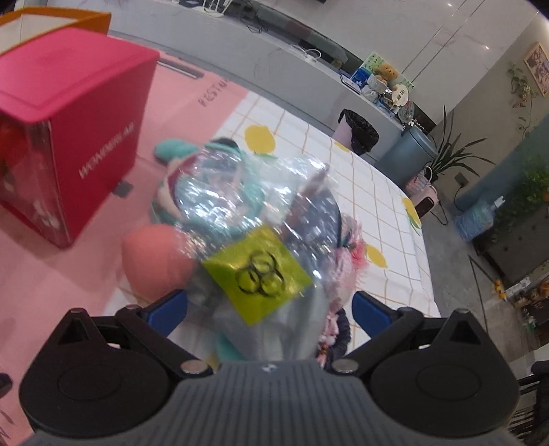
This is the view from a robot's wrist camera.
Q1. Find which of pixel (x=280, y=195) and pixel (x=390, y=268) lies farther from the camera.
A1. Pixel (x=390, y=268).

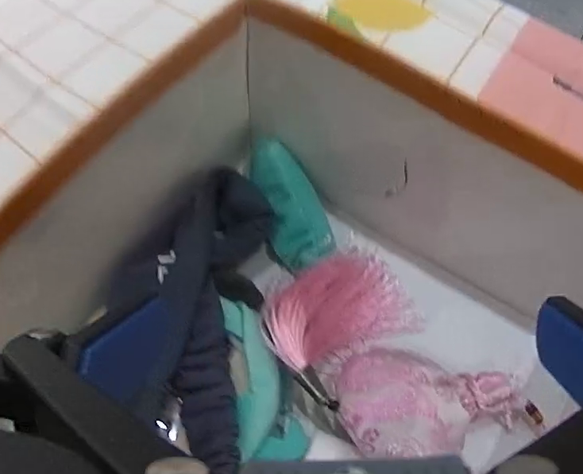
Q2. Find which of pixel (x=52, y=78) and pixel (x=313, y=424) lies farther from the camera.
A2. Pixel (x=52, y=78).

